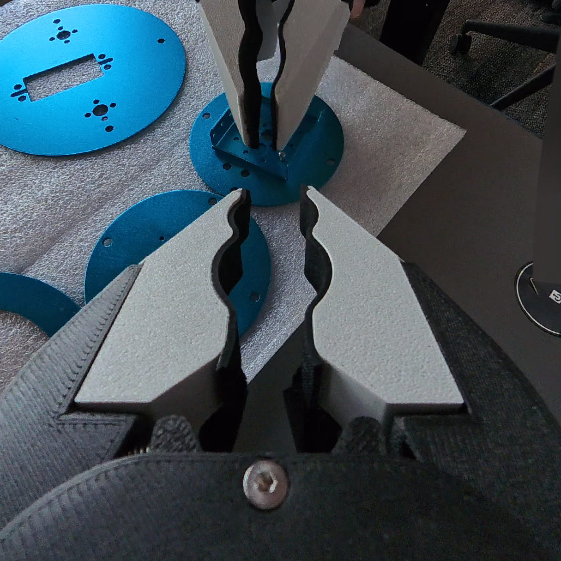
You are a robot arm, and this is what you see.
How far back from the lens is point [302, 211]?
It's about 0.125 m away.
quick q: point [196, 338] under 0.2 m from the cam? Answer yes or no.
yes
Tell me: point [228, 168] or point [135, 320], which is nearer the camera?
The nearer one is point [135, 320].
